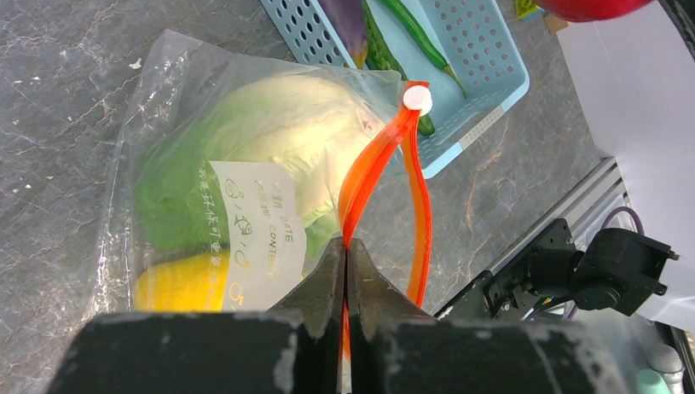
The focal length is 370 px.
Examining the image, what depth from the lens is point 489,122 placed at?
1.246ft

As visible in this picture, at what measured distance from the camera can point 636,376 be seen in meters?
0.63

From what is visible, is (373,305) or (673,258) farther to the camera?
(673,258)

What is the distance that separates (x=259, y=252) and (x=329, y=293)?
0.10 metres

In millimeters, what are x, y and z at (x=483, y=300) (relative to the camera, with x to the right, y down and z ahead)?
(171, 131, 460)

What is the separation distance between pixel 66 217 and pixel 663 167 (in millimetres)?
795

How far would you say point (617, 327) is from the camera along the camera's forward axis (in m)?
0.61

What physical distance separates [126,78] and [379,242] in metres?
0.27

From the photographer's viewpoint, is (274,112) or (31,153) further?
(31,153)

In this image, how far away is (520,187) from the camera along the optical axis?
1.695 ft

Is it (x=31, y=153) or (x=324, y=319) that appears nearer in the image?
(x=324, y=319)

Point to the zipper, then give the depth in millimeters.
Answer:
(381, 153), 149 millimeters

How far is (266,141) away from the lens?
18.4 cm

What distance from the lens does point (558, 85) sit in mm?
583

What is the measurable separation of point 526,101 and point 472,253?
25.0 cm

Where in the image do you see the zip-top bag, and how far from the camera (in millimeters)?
(181,106), 307 millimeters

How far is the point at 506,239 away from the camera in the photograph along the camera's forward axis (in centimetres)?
49.4

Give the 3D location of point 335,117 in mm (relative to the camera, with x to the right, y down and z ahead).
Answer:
(-6, -41, 190)

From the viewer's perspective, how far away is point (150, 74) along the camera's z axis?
0.983 ft
